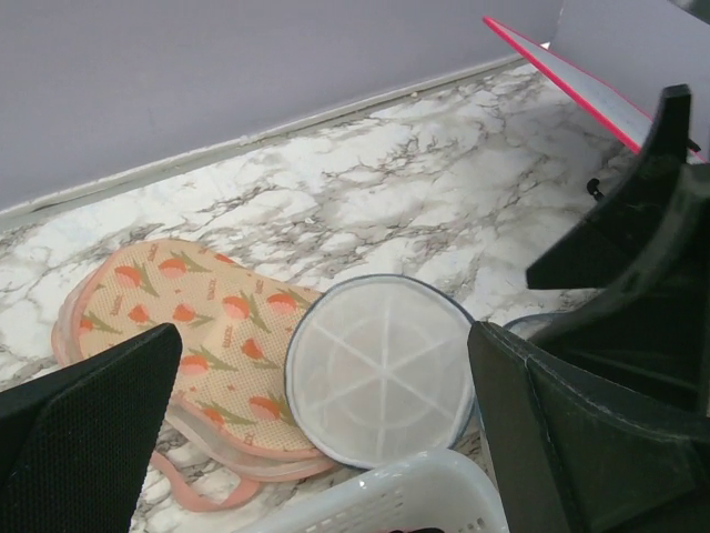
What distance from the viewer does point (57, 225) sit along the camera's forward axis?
547mm

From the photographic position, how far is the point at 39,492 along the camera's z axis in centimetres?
7.8

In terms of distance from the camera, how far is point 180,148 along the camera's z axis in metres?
0.631

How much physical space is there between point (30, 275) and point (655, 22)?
0.873 m

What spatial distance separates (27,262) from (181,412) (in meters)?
0.279

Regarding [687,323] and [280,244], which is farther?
[280,244]

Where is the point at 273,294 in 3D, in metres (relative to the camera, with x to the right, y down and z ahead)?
(-0.080, 0.028, 0.472)

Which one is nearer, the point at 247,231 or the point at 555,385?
the point at 555,385

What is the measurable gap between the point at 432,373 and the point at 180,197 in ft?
1.258

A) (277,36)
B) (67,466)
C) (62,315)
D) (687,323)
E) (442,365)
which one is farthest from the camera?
(277,36)

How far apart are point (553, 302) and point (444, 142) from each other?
0.270m

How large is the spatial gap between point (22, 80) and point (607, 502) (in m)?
0.598

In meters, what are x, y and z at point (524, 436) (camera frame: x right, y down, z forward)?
(0.037, 0.038, 0.106)

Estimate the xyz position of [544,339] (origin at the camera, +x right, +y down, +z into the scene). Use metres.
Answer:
(0.080, 0.031, 0.203)

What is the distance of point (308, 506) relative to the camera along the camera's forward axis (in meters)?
0.292

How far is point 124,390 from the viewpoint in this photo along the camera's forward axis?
10.9cm

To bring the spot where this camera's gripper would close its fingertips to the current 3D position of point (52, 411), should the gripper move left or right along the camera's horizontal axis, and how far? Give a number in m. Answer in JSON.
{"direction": "left", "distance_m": 0.043}

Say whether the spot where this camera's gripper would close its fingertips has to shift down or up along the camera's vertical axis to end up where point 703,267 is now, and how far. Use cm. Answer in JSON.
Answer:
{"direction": "up", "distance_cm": 2.0}

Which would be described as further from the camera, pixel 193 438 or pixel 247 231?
pixel 247 231

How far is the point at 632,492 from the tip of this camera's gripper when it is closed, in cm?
9.6

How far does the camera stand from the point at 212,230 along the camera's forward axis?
55.4 centimetres

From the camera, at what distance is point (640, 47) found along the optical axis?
718mm

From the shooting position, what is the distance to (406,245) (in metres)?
0.554

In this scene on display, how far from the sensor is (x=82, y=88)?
515mm

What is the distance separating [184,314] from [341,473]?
0.206 m

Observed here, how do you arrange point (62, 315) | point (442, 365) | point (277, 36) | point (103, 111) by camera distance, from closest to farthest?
point (442, 365), point (62, 315), point (103, 111), point (277, 36)

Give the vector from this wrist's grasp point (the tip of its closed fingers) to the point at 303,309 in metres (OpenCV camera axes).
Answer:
(-0.040, 0.021, 0.317)
